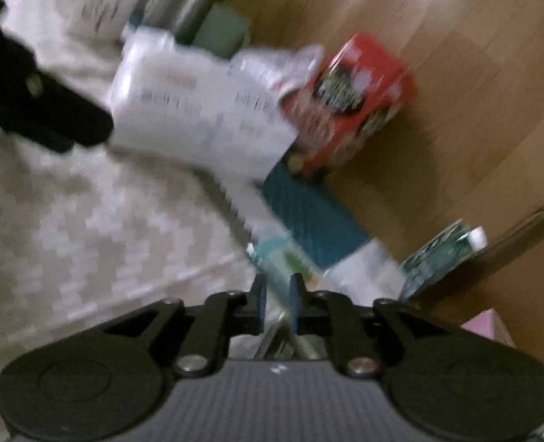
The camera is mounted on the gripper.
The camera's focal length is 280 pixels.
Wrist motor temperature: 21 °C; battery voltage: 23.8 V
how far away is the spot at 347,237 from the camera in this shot Roughly 32.3 cm from the viewpoint.
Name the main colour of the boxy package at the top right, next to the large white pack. Red
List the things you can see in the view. A large white pack, a red package, a dark teal flat item, several small packets, a small green-and-white container, a pale patterned surface, a brown wood-like surface and black gripper parts.
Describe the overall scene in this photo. A blurry, tilted view shows a pale patterned surface with assorted packages lying along a brown wood-like area. A large white pack and a red package sit near the top, with smaller items further down. Black gripper parts reach in along the bottom edge, and another dark object pokes in at the left.
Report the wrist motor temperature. 21 °C
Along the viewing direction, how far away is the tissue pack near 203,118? 19.6 cm.
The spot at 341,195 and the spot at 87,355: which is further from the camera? The spot at 341,195, I'd say.
